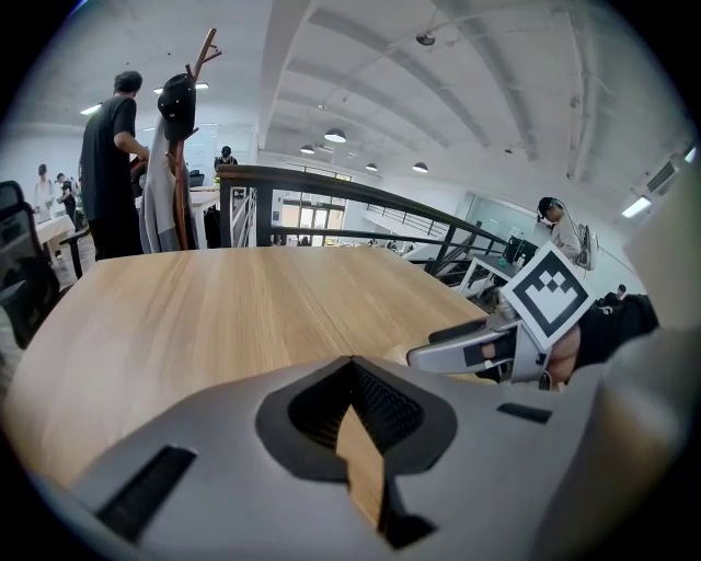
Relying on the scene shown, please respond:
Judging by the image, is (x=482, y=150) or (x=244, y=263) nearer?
(x=244, y=263)

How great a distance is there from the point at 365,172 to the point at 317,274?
23.930 ft

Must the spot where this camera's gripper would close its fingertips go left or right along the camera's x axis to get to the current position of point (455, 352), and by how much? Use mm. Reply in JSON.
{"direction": "right", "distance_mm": 90}

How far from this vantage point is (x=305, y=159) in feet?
16.862

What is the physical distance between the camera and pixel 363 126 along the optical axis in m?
4.069

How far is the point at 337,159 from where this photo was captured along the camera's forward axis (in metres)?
5.416

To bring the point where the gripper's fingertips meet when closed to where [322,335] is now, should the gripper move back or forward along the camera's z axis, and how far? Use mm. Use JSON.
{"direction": "forward", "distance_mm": 154}

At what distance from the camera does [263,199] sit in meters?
0.531

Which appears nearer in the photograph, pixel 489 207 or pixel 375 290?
pixel 375 290

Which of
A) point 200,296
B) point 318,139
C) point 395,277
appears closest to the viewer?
point 200,296

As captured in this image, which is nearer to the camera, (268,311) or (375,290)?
(268,311)

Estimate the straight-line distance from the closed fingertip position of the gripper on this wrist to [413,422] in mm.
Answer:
60

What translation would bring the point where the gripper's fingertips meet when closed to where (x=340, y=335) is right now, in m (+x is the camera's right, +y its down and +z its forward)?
(-0.025, 0.046, 0.163)

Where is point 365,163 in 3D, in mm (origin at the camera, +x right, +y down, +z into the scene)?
(622, -4649, 5911)

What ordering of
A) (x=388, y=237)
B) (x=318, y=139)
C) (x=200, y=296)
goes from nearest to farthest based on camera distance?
1. (x=200, y=296)
2. (x=388, y=237)
3. (x=318, y=139)

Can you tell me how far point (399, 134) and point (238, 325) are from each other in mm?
6364

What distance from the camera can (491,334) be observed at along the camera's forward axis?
0.117m

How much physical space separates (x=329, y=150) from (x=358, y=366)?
6977 mm

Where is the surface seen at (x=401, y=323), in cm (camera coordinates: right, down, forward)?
(10.8, 9.7, 33.2)

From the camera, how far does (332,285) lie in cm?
40.4

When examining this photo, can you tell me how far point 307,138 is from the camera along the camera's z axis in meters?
4.597

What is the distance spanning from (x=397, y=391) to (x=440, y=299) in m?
0.470

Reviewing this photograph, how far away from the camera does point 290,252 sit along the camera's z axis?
51.3 cm

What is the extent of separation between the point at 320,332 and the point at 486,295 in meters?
3.227

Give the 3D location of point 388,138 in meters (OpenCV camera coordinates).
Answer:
(1.297, -4.728, 4.530)

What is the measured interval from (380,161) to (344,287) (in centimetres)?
746.3

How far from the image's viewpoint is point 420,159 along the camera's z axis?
4.771 meters
